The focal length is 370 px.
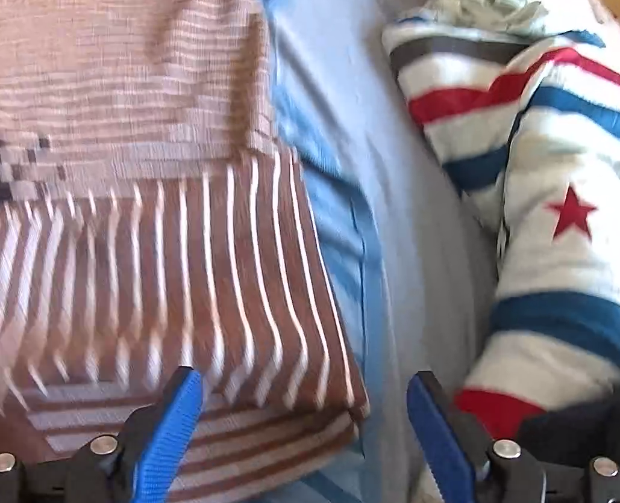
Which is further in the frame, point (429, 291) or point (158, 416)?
point (429, 291)

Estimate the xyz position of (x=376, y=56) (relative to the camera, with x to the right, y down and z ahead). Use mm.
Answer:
(77, -222, 378)

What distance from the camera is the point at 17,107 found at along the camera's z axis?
0.204m

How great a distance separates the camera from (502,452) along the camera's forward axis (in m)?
0.067

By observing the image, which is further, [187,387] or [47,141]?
[47,141]

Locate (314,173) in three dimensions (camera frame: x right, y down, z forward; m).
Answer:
(0.003, -0.062, 0.291)

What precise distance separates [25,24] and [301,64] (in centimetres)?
28.2

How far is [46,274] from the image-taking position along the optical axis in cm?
17.7

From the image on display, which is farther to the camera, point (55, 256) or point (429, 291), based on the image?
point (429, 291)

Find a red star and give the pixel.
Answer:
(562,215)

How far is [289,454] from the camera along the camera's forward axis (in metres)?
0.193

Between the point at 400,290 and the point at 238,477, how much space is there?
0.177 meters

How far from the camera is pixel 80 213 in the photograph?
0.195 metres

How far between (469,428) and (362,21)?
1.525 ft

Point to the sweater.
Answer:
(87, 94)

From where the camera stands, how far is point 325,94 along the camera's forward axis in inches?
12.85

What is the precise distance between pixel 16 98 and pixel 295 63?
0.836ft

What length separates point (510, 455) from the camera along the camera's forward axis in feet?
0.213

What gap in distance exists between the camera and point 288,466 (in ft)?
0.623
